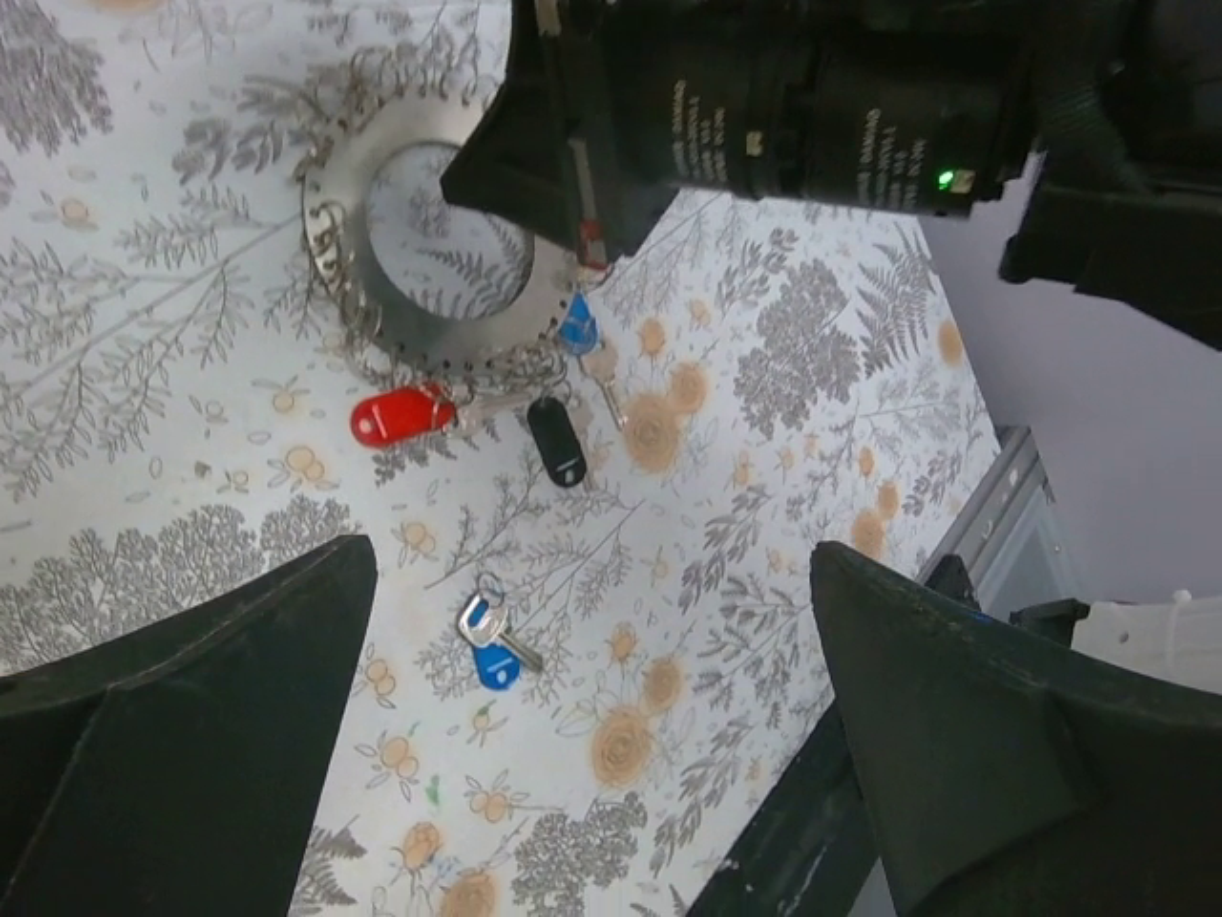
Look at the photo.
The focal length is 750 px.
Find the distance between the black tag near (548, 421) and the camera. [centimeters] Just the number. 38.2
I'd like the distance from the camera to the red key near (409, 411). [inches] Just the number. 13.2
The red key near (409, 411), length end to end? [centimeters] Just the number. 4.5
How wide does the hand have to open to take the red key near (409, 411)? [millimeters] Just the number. 21
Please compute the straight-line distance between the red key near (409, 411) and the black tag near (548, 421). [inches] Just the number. 3.0
